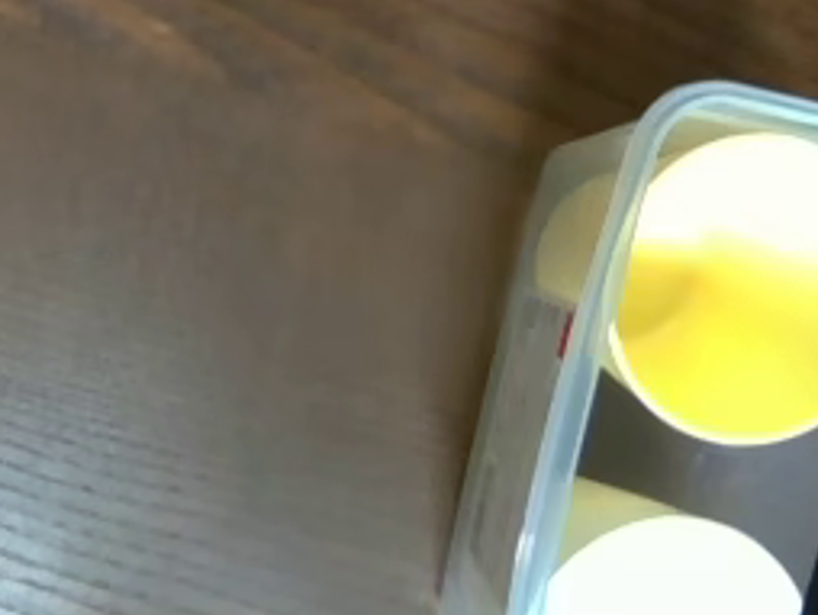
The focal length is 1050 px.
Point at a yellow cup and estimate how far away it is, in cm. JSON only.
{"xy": [761, 278], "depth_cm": 30.2}
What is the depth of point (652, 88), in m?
0.34
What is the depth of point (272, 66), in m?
0.33
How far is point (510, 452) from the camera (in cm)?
29.8
